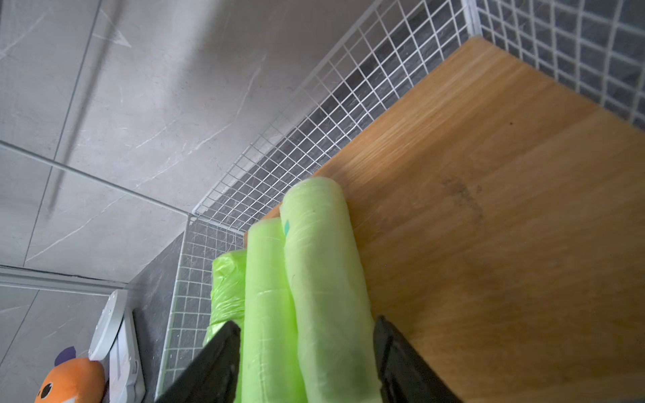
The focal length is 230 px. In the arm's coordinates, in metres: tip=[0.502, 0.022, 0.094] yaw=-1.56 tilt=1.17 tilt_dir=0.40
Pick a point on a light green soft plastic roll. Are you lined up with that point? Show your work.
Light green soft plastic roll: pixel (326, 276)
Spot straight below the gripper: (341, 333)
Error right in the image ≈ -0.008 m
Error up in the image ≈ 0.026 m
Image right, in the arm's axes = (cos(yaw), sin(yaw)) = (cos(-1.56), sin(-1.56)) = (0.011, -1.000)
Image up, in the arm's axes = (-sin(yaw), cos(yaw)) = (1.000, 0.011)
Move = error right · image right + error up · image up = -0.008 · (0.011, -1.000) + 0.026 · (1.000, 0.011) = (0.026, 0.008) m
New position = tip + move = (0.502, 0.022) + (0.026, 0.008) = (0.528, 0.030) m
Distance to move = √(0.026² + 0.008²) = 0.027 m
Lined up (within 0.02 m)? 0.027 ≥ 0.02, so no
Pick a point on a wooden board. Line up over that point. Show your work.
Wooden board: pixel (491, 179)
Spot straight below the gripper: (341, 333)
Error right in the image ≈ 0.080 m
Error up in the image ≈ 0.070 m
Image right, in the arm's axes = (cos(yaw), sin(yaw)) = (cos(-1.56), sin(-1.56)) = (0.011, -1.000)
Image up, in the arm's axes = (-sin(yaw), cos(yaw)) = (1.000, 0.011)
Move = error right · image right + error up · image up = 0.080 · (0.011, -1.000) + 0.070 · (1.000, 0.011) = (0.071, -0.079) m
New position = tip + move = (0.502, 0.022) + (0.071, -0.079) = (0.573, -0.057) m
Distance to move = √(0.071² + (-0.079)²) = 0.106 m
Lined up before moving (within 0.02 m)? 0.106 ≥ 0.02, so no
